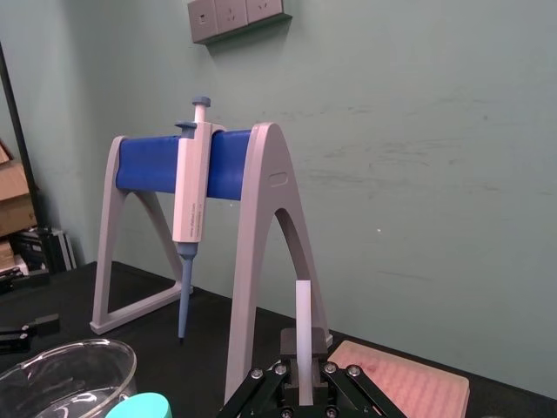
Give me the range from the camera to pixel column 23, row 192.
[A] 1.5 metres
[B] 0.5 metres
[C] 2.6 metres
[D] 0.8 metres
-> A
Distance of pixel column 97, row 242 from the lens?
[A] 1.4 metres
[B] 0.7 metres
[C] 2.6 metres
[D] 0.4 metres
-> A
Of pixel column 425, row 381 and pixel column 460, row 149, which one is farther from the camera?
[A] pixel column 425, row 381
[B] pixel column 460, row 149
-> B
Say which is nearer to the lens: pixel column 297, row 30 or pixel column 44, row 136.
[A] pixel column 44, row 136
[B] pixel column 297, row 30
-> B
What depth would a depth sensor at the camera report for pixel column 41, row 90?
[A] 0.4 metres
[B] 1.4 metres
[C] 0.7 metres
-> B
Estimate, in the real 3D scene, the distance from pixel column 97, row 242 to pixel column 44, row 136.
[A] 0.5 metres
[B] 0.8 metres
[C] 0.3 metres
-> A
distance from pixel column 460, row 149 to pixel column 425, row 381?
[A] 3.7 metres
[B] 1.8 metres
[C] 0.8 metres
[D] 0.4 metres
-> D
